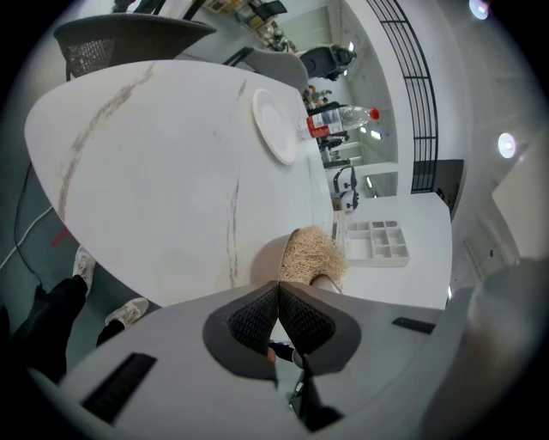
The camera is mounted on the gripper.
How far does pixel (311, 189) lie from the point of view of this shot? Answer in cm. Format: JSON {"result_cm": 38.8}
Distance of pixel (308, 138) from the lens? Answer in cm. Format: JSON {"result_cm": 32.5}
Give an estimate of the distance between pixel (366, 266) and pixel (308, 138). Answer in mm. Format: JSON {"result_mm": 2493}
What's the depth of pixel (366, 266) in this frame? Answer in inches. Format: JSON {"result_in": 77.3}
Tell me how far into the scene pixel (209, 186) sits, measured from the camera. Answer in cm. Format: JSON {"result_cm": 10.9}
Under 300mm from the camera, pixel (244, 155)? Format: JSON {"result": true}
